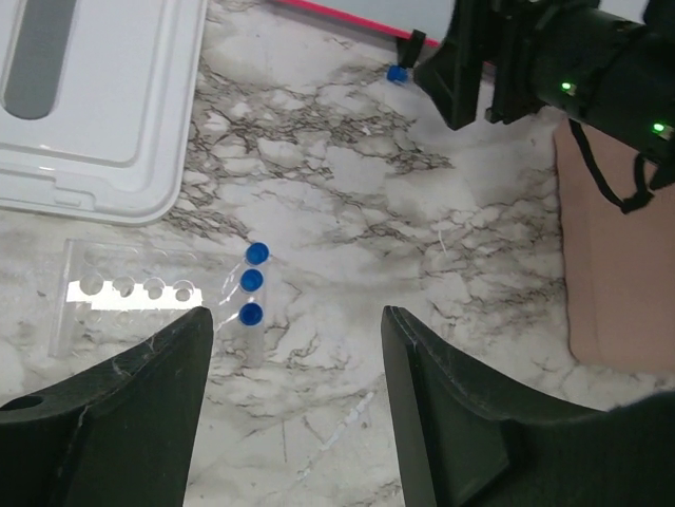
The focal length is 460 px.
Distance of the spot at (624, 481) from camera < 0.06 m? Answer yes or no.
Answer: Yes
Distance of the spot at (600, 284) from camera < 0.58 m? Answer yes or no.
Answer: Yes
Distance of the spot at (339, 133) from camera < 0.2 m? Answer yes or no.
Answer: No
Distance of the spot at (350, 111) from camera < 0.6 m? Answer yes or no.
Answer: Yes
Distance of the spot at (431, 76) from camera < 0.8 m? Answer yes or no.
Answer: Yes
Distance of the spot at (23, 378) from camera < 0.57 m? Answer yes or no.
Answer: Yes
